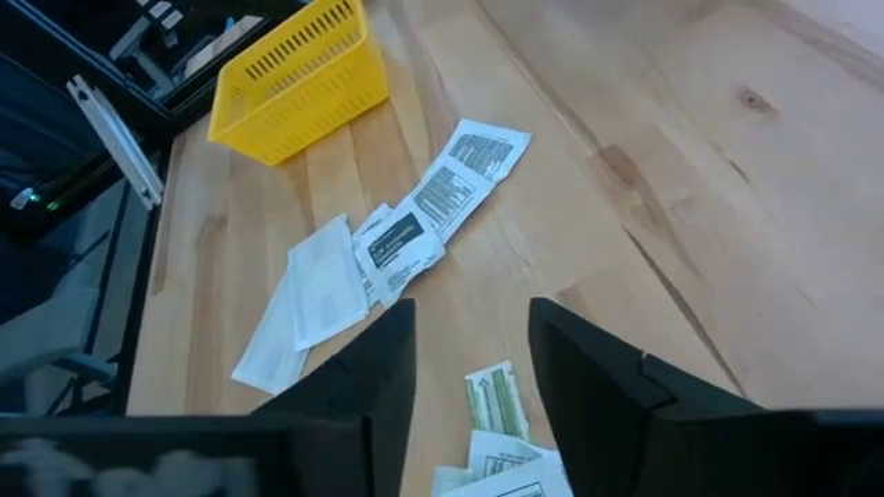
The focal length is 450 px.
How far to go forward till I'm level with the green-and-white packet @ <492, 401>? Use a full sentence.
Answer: Along where the gripper points, the separation between its tips and the green-and-white packet @ <492, 401> is 7.3 centimetres.
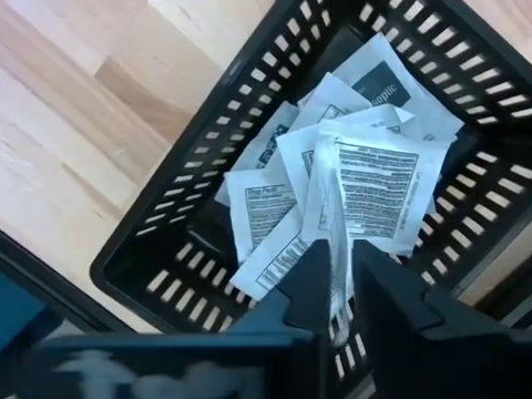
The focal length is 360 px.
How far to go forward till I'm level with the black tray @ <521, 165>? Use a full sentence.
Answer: Along where the gripper points, the separation between its tips and the black tray @ <521, 165> is 4.0 centimetres.
